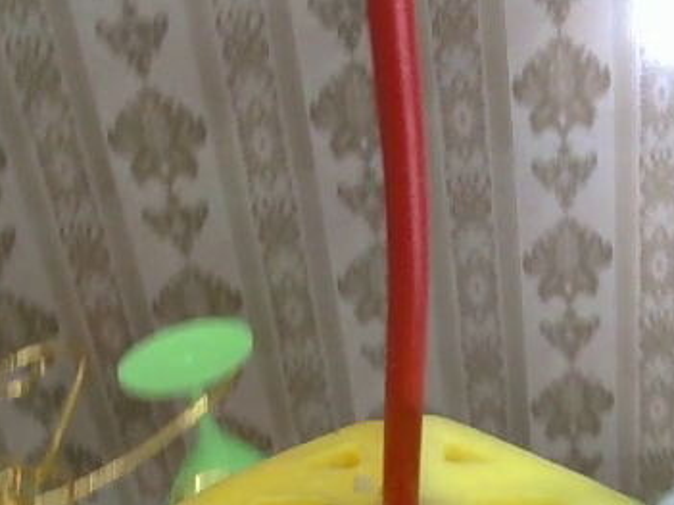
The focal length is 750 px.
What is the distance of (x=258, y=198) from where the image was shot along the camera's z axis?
1.779ft

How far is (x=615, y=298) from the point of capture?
0.572m

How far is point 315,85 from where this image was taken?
1.658ft

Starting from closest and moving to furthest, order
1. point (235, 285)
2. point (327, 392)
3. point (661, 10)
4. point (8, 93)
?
1. point (661, 10)
2. point (8, 93)
3. point (235, 285)
4. point (327, 392)

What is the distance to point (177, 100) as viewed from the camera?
1.679 ft

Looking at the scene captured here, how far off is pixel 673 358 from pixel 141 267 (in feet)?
1.387

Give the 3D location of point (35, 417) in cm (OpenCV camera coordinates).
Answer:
(-23.9, 13.0, 62.6)

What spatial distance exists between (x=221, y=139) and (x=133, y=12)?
101mm

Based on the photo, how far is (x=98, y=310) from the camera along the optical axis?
584 mm

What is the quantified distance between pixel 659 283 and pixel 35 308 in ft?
1.559

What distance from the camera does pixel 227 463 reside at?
1.465ft

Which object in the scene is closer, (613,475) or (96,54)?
(96,54)

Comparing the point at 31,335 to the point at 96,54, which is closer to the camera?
the point at 96,54

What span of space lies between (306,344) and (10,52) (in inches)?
11.66

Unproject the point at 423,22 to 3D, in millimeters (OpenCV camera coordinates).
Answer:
(57, -153, 485)

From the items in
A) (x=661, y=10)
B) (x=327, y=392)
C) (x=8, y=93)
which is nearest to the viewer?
(x=661, y=10)

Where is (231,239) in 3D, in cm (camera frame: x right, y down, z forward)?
(-7.7, -1.1, 55.6)

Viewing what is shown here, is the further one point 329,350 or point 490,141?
point 329,350

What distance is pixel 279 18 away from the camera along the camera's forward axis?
48.6cm

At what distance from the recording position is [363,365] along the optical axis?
1.978 ft

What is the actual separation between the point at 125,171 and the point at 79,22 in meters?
0.106

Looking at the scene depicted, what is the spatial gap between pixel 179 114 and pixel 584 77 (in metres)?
0.280

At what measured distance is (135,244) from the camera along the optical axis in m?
0.560
